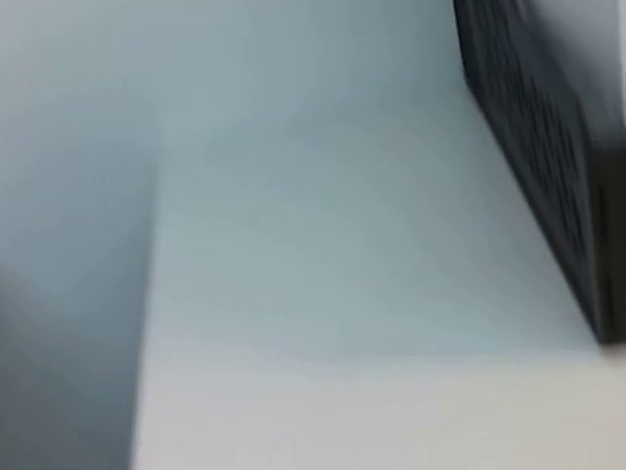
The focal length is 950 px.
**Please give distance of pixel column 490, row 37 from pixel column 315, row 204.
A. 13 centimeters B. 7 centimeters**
A. 13 centimeters

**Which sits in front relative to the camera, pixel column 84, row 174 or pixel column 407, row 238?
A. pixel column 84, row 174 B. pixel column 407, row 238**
B. pixel column 407, row 238

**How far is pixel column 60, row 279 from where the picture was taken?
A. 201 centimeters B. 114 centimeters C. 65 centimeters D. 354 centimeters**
C. 65 centimeters

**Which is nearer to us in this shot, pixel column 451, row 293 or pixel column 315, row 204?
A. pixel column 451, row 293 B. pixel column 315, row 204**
A. pixel column 451, row 293

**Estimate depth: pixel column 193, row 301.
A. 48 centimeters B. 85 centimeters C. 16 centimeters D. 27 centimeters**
A. 48 centimeters

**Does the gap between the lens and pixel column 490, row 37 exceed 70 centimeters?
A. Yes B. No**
B. No

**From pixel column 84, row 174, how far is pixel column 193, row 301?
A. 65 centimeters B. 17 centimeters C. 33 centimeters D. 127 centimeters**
B. 17 centimeters

